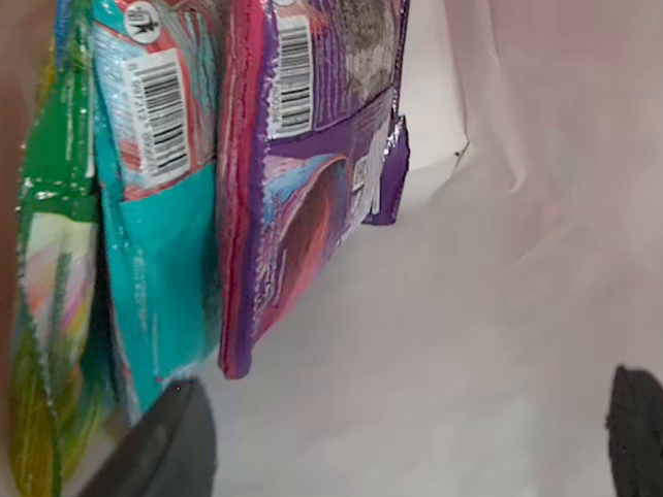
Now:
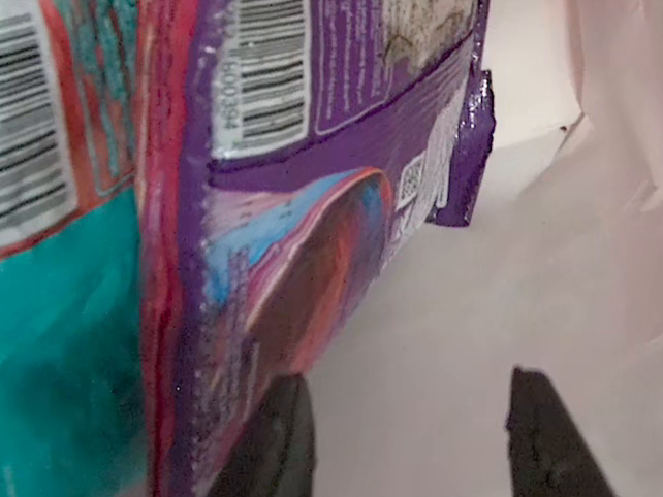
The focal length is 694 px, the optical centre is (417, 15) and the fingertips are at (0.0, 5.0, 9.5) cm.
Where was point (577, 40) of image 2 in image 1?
[462, 90]
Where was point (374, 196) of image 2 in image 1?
[342, 173]
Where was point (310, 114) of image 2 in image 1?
[312, 117]
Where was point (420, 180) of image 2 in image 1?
[365, 176]
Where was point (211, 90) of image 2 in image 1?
[268, 100]
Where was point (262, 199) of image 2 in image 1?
[290, 162]
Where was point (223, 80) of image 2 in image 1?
[273, 96]
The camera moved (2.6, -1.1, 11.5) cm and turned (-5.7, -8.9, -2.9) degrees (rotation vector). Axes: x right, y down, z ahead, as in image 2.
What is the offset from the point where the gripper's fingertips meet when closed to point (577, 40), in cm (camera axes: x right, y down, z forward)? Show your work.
Same point in image 1: (462, 90)
Lens distortion: small, but non-square pixels can throw off triangulation
Estimated depth ≈ 26.5 cm
Right of the camera = (x - centre x) × depth / focal length = (577 - 417) × 26.5 / 694 = 6.1 cm
Down from the camera = (y - centre y) × depth / focal length = (40 - 15) × 26.5 / 694 = 1.0 cm
From the fingertips = (right, down, depth) - fingertips = (6.1, 1.0, 26.5) - (0.0, 5.0, 9.5) = (6.1, -4.0, 17.0) cm
Between the fingers? no
